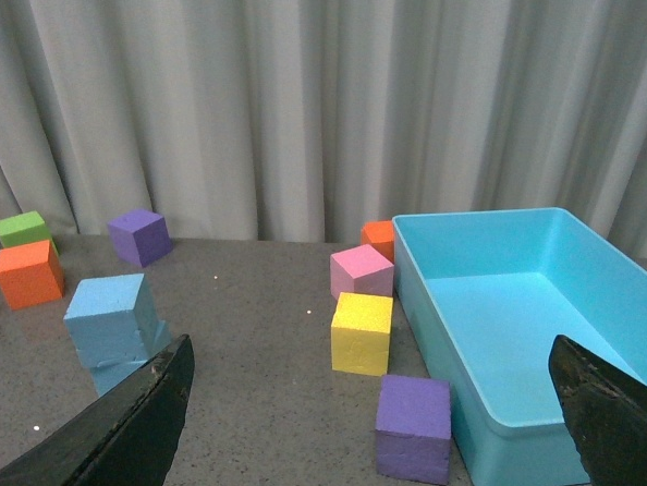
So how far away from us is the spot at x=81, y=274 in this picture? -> 630 mm
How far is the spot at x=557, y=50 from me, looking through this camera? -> 583 mm
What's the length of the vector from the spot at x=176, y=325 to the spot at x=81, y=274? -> 210 mm
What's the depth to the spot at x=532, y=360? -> 466 mm
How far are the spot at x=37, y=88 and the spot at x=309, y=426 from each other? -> 608 mm
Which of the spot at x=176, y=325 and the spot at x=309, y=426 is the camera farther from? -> The spot at x=176, y=325
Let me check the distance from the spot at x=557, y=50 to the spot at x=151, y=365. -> 672 mm
